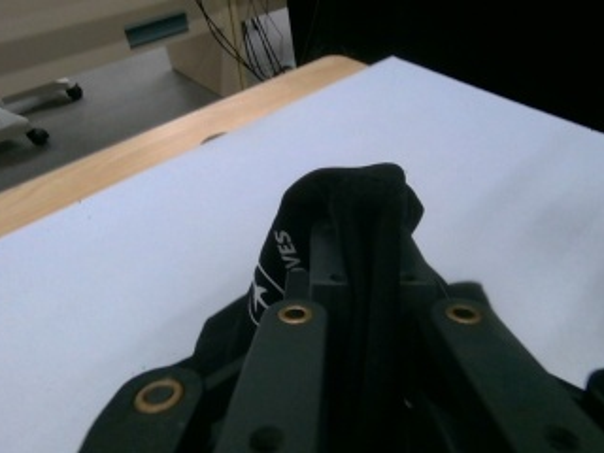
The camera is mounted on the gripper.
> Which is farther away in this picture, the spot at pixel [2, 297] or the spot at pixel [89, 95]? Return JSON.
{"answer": "spot at pixel [89, 95]"}
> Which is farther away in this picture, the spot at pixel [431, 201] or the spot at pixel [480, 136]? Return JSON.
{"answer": "spot at pixel [480, 136]"}
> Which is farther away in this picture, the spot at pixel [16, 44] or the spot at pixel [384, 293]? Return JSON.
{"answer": "spot at pixel [16, 44]"}
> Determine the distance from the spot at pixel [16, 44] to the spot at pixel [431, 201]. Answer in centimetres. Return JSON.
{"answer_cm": 127.0}
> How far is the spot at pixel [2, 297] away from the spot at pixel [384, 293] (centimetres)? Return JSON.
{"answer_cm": 29.7}
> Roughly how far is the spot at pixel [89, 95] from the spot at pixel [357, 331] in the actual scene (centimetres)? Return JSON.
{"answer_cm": 211.1}
